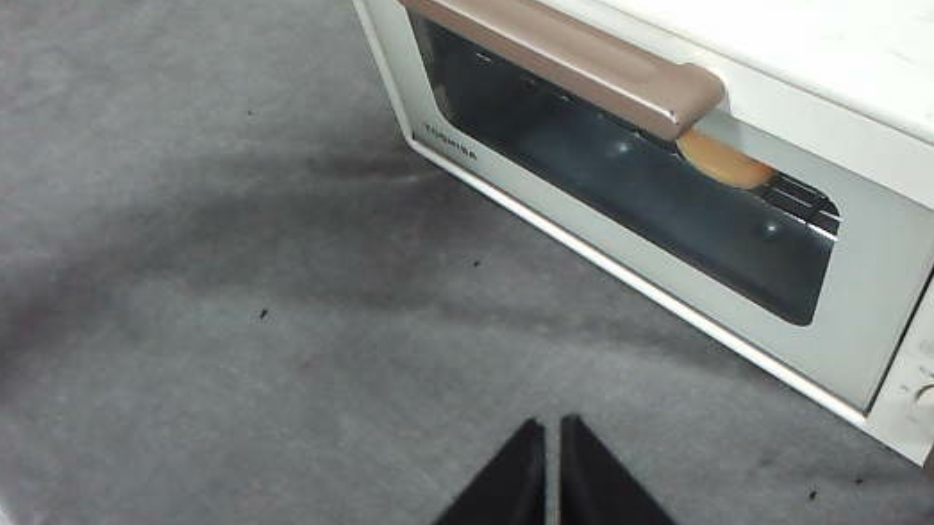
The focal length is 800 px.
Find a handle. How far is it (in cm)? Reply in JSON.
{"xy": [654, 93], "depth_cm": 26.2}
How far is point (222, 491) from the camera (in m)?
0.401
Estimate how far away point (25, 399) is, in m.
0.446
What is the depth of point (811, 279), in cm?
31.5
